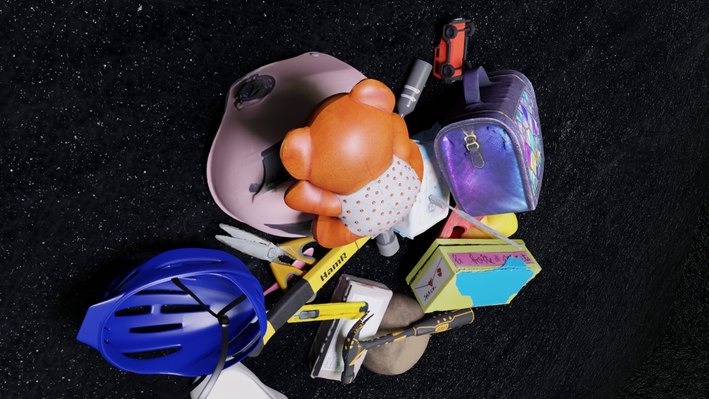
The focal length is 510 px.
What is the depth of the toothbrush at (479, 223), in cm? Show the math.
Edge pixels: (429, 196), (519, 245)
Physical size across the line of sight ≈ 15.6 cm
Size in pixels = √((519 - 429)² + (245 - 196)²) = 102 px
Distance from the camera = focal length · physical size / size in pixels = 510 · 15.6 / 102 = 78.0 cm
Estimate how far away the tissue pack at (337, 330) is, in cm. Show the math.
Edge pixels: (369, 279), (326, 379)
Physical size across the line of sight ≈ 18.8 cm
Size in pixels = √((369 - 326)² + (379 - 279)²) = 109 px
Distance from the camera = focal length · physical size / size in pixels = 510 · 18.8 / 109 = 88.0 cm
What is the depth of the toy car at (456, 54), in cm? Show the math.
Edge pixels: (458, 18), (449, 82)
Physical size across the line of sight ≈ 10.3 cm
Size in pixels = √((458 - 449)² + (82 - 18)²) = 65 px
Distance from the camera = focal length · physical size / size in pixels = 510 · 10.3 / 65 = 80.8 cm
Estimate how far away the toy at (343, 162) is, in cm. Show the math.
Edge pixels: (284, 200), (408, 132)
Physical size across the line of sight ≈ 14.9 cm
Size in pixels = √((408 - 284)² + (200 - 132)²) = 141 px
Distance from the camera = focal length · physical size / size in pixels = 510 · 14.9 / 141 = 53.9 cm
